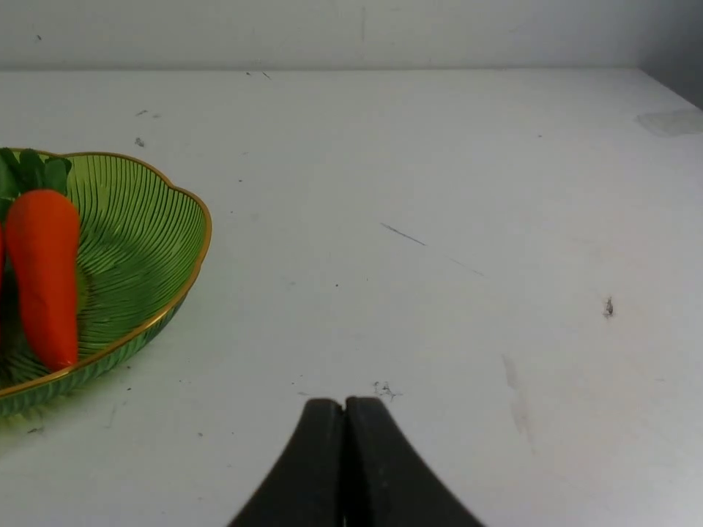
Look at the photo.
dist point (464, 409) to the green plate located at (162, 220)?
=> My estimate is 0.219 m.
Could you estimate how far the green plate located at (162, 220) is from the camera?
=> Roughly 0.415 m from the viewpoint.
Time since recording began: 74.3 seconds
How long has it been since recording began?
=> 74.3 seconds
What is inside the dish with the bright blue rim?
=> The rim is gold, not blue.
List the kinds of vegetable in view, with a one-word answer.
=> Carrots
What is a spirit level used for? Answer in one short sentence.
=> It shows whether a surface is level or upright.
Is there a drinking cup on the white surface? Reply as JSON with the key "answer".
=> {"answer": "no"}
